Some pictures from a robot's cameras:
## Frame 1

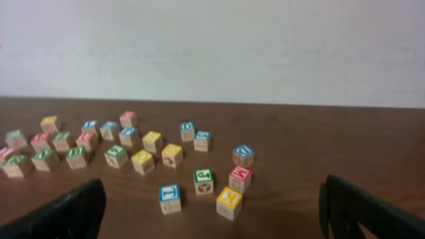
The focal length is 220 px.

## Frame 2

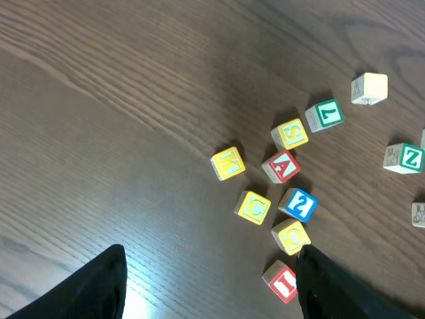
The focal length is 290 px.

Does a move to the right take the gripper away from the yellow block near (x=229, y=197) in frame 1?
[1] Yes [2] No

[2]

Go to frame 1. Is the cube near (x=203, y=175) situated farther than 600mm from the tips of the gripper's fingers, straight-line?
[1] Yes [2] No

[2]

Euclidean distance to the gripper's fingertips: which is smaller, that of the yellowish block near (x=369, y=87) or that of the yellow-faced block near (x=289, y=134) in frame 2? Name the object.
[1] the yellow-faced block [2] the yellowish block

[1]

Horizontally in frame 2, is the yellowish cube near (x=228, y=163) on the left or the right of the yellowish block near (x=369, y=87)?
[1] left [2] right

[1]

